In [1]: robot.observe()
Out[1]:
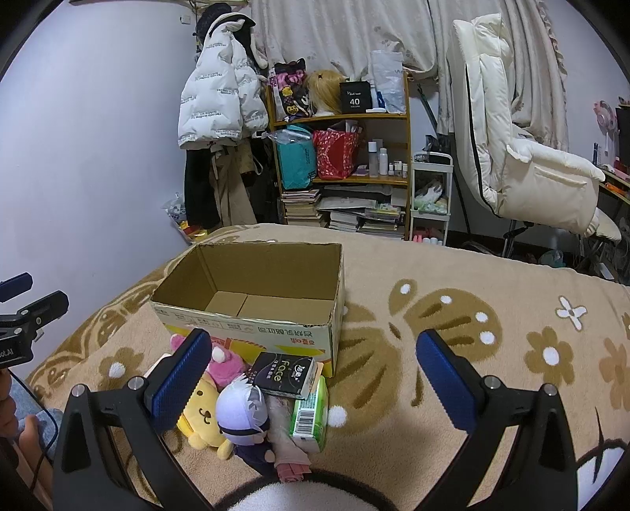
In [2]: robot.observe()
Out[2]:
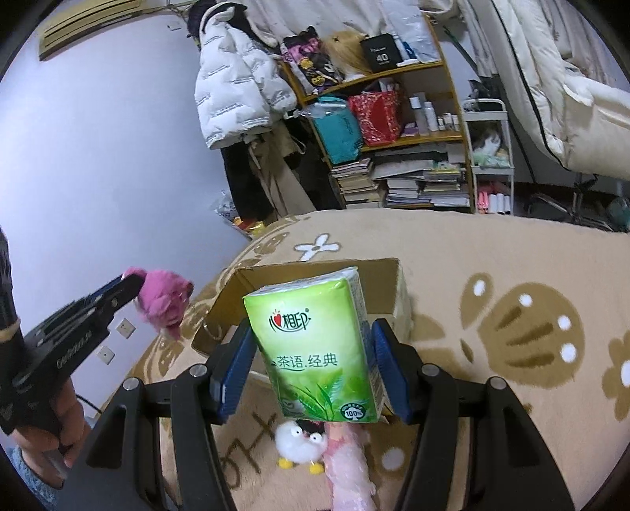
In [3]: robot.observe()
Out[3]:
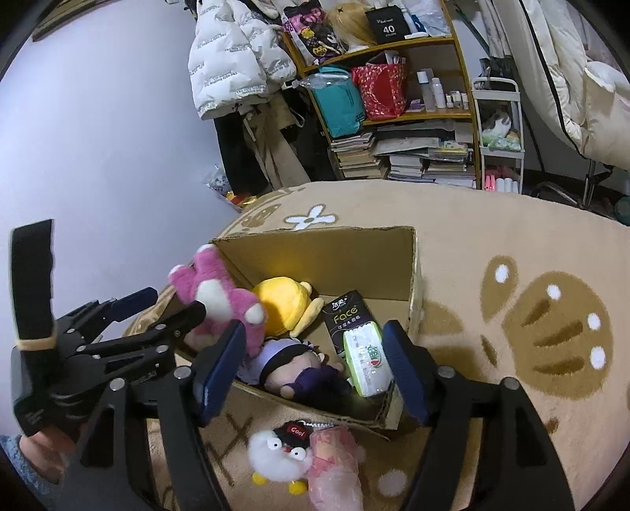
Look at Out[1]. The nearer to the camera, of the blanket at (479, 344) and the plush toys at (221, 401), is the plush toys.
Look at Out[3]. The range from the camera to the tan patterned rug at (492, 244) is 0.264 metres.
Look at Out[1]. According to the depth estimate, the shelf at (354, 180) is 1.142 metres from the camera.
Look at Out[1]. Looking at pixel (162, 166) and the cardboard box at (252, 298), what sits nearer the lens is the cardboard box at (252, 298).
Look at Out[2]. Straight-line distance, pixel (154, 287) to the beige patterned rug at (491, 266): 0.431 metres.
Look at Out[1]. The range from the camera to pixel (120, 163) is 0.896 metres.
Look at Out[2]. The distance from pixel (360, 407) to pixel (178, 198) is 1.371 metres.
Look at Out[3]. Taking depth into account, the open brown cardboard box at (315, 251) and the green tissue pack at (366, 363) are 0.123 metres apart.
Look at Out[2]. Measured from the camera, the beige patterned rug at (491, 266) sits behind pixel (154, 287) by 0.134 metres.
